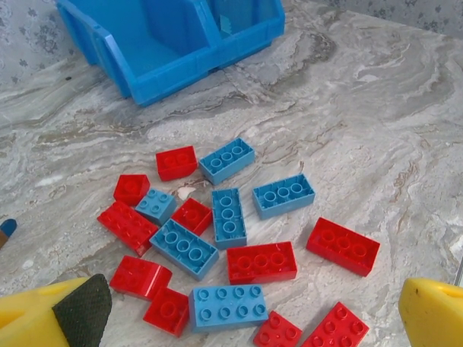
Input: Is the marble at pixel <365, 137> left or right of the robot hand? Answer in a sentence.
Output: The answer is right.
Input: Range to the marble at pixel <365, 137>? Tell me briefly.
Output: Roughly 41.3 centimetres.
